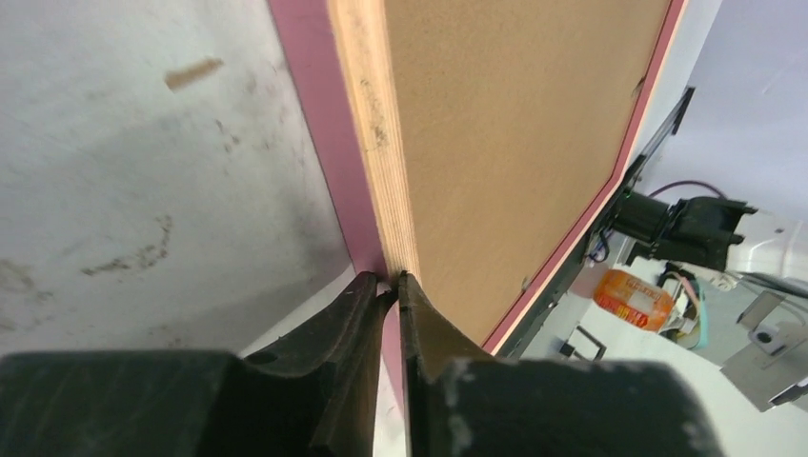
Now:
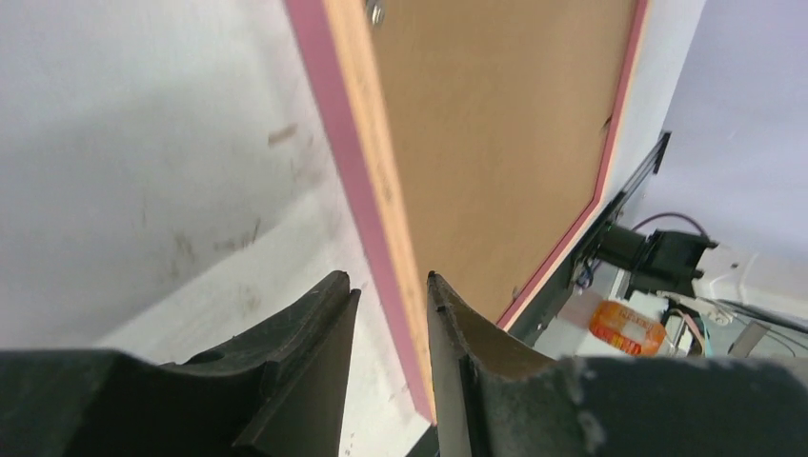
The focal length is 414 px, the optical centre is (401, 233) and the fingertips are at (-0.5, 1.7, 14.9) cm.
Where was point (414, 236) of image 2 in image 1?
[414, 209]
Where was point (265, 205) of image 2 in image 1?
[174, 190]
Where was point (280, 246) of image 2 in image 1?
[213, 255]
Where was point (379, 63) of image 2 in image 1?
out of view
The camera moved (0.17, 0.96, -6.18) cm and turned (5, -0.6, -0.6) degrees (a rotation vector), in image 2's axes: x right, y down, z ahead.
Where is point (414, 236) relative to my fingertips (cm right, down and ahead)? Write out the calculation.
In image 1: (414, 209)
Lens distortion: small
With the camera's turn undone = (414, 209) rotated by (-5, 0.6, 0.6) degrees = (418, 245)
Shift in y = 245 - 236 = 9 px, too small to triangulate
Estimated depth ≈ 22.8 cm
Right of the camera = (x - centre x) · depth / focal length = (414 - 401) · 22.8 / 414 = 0.7 cm
Down from the camera = (y - centre y) · depth / focal length = (236 - 233) · 22.8 / 414 = 0.2 cm
Offset = (right, down, depth) - fingertips = (0.7, 0.2, 22.8) - (-0.5, 1.7, 14.9) = (1.2, -1.5, 7.9) cm
Is that point where the fingertips would close? no
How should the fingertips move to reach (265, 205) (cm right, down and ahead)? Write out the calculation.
In image 1: (174, 190)
Lens distortion: small
With the camera's turn undone = (174, 190) rotated by (-5, 0.6, 0.6) degrees = (181, 224)
Shift in x = 181 - 265 = -84 px
Pixels from centre = 181 - 401 = -220 px
Depth = (focal length · move right - pixels from centre · move ahead) / shift = (414 · 0.17 - (-220) · (-6.18)) / (-84) = (70.38 - 1359.6) / (-84) = -1289.22 / (-84) = 15.3 cm
Right of the camera = (x - centre x) · depth / focal length = (265 - 401) · 15.3 / 414 = -5.0 cm
Down from the camera = (y - centre y) · depth / focal length = (205 - 233) · 15.3 / 414 = -1.0 cm
Offset = (right, down, depth) - fingertips = (-5.0, -1.0, 15.3) - (-0.5, 1.7, 14.9) = (-4.5, -2.7, 0.4) cm
Is that point where the fingertips would close? no
